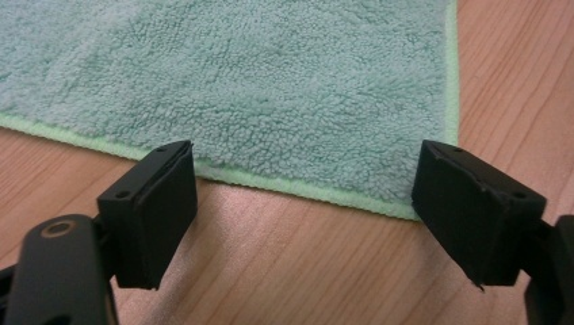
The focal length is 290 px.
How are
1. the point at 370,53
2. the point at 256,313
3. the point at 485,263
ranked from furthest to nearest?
the point at 370,53, the point at 256,313, the point at 485,263

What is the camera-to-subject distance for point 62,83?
10.2cm

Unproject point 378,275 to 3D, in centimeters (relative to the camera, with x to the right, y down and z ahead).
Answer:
(3.0, 3.7, 9.7)

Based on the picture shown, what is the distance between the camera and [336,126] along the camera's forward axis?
102mm

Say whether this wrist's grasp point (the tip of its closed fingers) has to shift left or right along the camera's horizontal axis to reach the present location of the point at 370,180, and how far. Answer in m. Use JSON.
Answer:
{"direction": "right", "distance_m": 0.017}

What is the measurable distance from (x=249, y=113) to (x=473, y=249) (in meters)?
0.076

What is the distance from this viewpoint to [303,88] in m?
0.107

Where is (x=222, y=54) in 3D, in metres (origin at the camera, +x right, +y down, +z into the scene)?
(-0.025, -0.041, 0.112)

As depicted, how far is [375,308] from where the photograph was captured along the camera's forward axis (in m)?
0.094

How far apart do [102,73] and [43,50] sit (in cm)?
2.5

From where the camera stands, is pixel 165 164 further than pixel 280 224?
No

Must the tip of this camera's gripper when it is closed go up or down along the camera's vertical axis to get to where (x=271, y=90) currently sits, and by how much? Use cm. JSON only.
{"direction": "up", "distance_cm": 3.4}

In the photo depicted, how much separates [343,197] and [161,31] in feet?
0.313

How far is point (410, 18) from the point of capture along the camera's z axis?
5.21 inches

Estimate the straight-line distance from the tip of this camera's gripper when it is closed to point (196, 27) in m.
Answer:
0.077

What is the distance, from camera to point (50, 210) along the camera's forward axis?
103mm

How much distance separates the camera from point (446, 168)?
3.04 inches

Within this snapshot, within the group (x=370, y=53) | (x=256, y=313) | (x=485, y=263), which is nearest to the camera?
(x=485, y=263)

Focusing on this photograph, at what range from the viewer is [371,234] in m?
0.101

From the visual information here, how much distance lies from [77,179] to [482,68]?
168 mm

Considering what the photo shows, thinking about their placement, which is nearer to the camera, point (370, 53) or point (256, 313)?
point (256, 313)

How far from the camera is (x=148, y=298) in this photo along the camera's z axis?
3.69 inches

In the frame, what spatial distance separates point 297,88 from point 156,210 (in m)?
0.064

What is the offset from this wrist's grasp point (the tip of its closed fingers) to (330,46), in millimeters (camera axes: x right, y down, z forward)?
(8, -53, 2)

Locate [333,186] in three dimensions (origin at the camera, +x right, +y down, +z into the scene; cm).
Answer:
(1.6, 0.8, 10.1)

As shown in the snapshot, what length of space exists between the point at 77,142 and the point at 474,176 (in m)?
0.127
